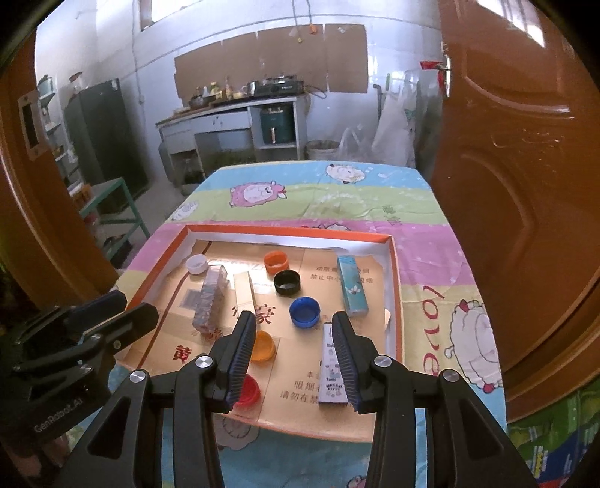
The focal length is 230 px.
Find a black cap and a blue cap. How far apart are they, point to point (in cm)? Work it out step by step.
Black cap: pixel (286, 280), depth ~ 26.5 cm
Blue cap: pixel (305, 311), depth ~ 22.7 cm
Gap across the image ~ 3.3 cm
Depth gap = 26.5 - 22.7 = 3.8 cm
Straight-line distance = sqrt(gap across the image**2 + depth gap**2) = sqrt(3.3**2 + 3.8**2) = 5.0 cm
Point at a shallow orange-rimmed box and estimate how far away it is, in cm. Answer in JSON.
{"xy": [288, 405], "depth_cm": 17.0}
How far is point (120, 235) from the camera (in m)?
1.376
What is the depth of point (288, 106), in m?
1.375
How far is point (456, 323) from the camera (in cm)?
20.6
